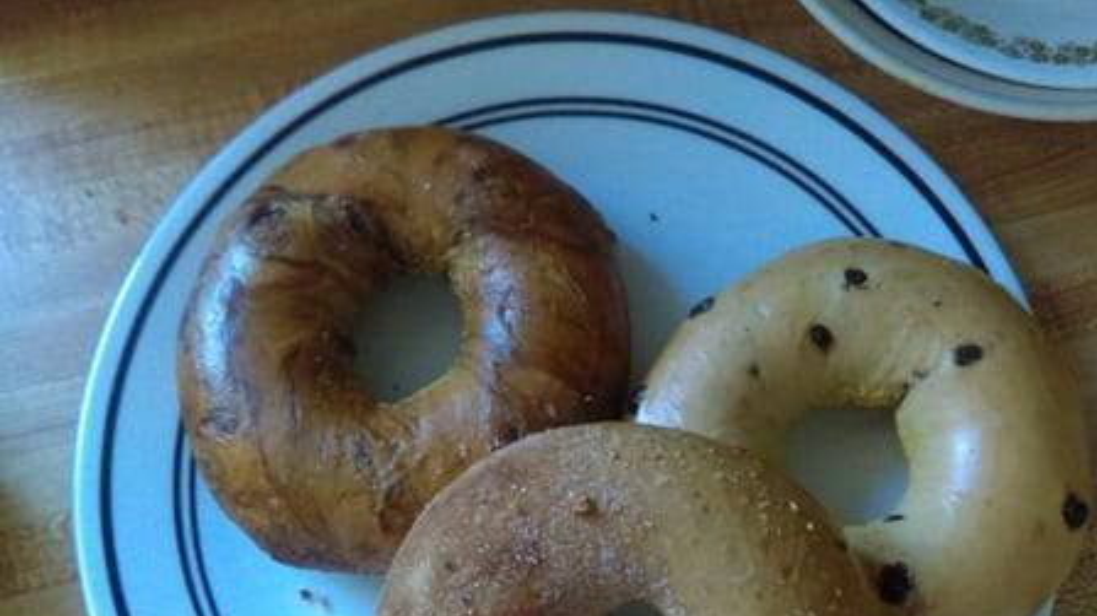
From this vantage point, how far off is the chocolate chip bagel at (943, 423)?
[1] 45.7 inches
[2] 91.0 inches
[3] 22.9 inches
3
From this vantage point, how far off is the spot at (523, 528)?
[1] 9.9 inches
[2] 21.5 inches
2
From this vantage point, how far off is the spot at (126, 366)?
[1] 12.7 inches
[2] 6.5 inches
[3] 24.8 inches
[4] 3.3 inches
3
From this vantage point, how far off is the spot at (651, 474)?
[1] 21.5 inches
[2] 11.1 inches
1
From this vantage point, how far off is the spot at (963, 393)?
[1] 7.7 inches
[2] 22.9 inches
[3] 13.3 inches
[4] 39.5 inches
2
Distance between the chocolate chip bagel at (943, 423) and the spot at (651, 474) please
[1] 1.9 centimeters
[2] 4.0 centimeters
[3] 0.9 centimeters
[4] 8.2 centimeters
4
